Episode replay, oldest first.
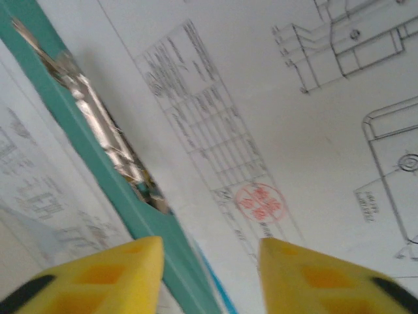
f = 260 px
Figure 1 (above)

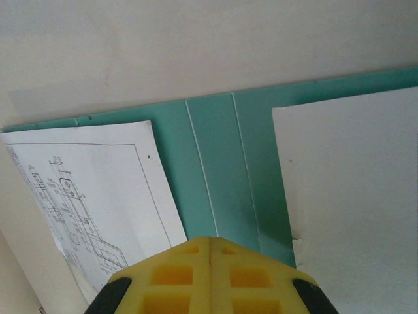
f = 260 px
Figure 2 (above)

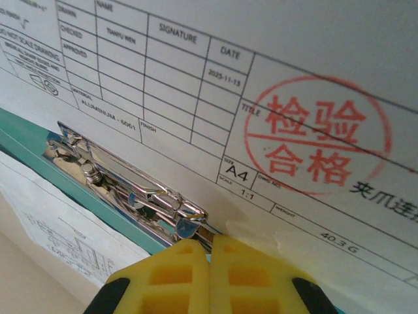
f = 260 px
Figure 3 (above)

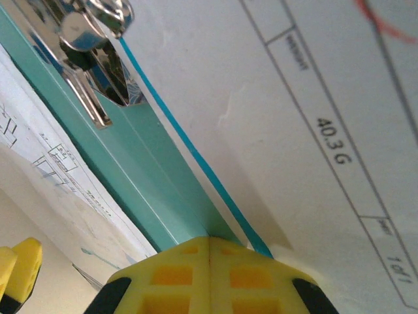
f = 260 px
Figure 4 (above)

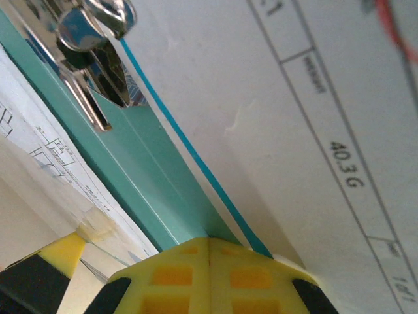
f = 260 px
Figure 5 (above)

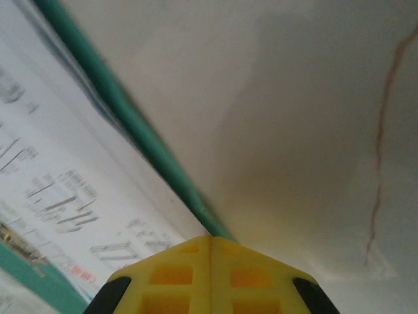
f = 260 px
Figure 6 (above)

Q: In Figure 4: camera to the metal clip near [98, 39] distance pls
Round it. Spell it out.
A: Six centimetres
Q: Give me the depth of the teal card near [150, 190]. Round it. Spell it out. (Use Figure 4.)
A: Ten centimetres
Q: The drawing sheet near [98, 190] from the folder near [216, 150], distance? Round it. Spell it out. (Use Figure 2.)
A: Ten centimetres
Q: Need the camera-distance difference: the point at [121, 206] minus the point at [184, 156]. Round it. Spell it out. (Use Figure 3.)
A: Four centimetres
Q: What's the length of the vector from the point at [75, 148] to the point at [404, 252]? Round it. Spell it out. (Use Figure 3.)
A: Eleven centimetres
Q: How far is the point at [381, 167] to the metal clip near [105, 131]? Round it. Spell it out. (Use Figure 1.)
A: Thirteen centimetres
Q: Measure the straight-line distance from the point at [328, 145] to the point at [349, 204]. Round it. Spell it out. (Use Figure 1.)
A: Three centimetres
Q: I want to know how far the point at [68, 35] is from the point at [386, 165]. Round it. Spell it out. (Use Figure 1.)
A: Sixteen centimetres
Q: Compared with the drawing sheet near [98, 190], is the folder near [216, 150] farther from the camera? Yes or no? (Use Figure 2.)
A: No
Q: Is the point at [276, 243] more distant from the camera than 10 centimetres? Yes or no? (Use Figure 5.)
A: No
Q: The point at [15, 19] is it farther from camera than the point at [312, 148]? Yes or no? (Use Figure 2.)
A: Yes
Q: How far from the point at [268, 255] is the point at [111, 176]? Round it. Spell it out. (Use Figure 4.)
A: Seven centimetres
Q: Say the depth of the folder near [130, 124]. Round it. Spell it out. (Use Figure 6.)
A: Eight centimetres
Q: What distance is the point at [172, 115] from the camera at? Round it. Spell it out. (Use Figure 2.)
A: Ten centimetres
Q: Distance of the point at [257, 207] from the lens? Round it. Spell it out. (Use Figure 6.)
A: Eight centimetres
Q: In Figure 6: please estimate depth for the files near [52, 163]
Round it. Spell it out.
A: Eleven centimetres
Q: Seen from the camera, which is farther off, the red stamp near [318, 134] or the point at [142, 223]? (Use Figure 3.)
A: The point at [142, 223]
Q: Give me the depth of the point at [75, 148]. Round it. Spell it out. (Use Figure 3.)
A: Ten centimetres
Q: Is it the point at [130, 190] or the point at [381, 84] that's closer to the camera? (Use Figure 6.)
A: The point at [381, 84]
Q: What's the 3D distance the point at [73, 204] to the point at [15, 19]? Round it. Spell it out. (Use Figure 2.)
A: Twelve centimetres
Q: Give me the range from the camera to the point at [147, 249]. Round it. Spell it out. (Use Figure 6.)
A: Twelve centimetres
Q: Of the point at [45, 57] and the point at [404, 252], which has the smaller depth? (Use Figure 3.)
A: The point at [404, 252]
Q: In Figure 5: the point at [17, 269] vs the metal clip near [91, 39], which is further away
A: The point at [17, 269]
